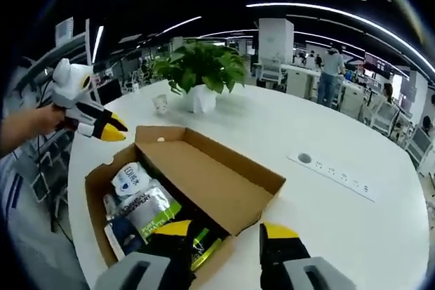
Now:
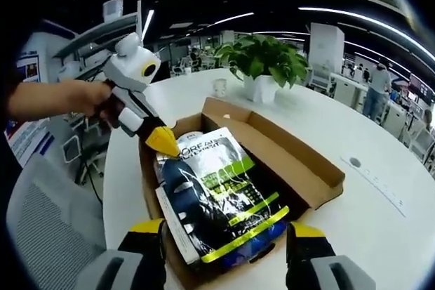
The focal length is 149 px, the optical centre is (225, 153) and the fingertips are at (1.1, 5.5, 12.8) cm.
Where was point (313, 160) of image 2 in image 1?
[250, 170]
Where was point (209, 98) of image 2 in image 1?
[140, 127]
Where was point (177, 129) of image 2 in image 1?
[114, 165]
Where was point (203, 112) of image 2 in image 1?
[135, 142]
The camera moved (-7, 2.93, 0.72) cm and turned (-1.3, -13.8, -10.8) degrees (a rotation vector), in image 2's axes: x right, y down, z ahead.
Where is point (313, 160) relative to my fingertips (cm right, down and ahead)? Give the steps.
In image 1: (250, 170)
Lens distortion: too large to triangulate
Depth: about 27.3 cm
Right of the camera: about 18.3 cm
Down from the camera: about 1.4 cm
Offset = (right, down, depth) - fingertips = (18.3, 1.4, 27.3) - (1.1, 5.5, 12.8) = (17.2, -4.1, 14.5) cm
Is that point where the fingertips would close? no
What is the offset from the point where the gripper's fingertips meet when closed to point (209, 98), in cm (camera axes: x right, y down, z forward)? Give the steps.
In image 1: (140, 127)
Lens distortion: too large to triangulate
Depth: about 32.1 cm
Right of the camera: about -3.7 cm
Down from the camera: about -12.6 cm
Offset = (right, down, depth) - fingertips = (-3.7, -12.6, 32.1) - (1.1, 5.5, 12.8) = (-4.8, -18.1, 19.3) cm
Is that point where the fingertips would close? no
